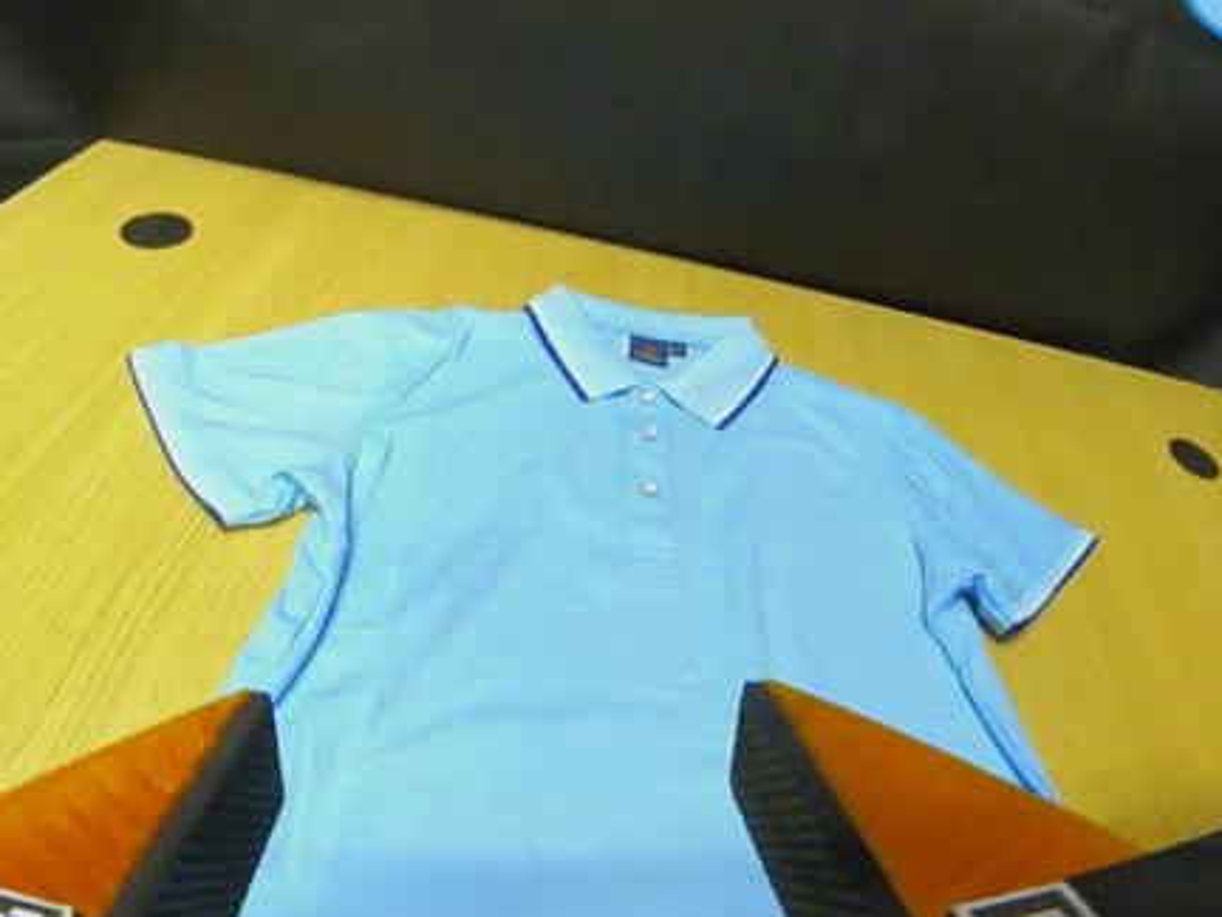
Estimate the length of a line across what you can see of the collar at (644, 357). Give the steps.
Actual size: about 14.2 cm
Opposite edges: (544, 339), (767, 379)
Apparent size = sqrt((767 - 544)^2 + (379 - 339)^2) = 227 px
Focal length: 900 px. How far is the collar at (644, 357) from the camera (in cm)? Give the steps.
Depth = focal length * actual size / apparent size = 900 * 14.2 / 227 = 56.3 cm
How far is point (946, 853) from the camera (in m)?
0.084
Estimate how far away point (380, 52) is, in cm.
62.8
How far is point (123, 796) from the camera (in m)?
0.100
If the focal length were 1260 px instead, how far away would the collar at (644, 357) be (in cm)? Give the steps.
Depth = focal length * actual size / apparent size = 1260 * 14.2 / 227 = 78.8 cm
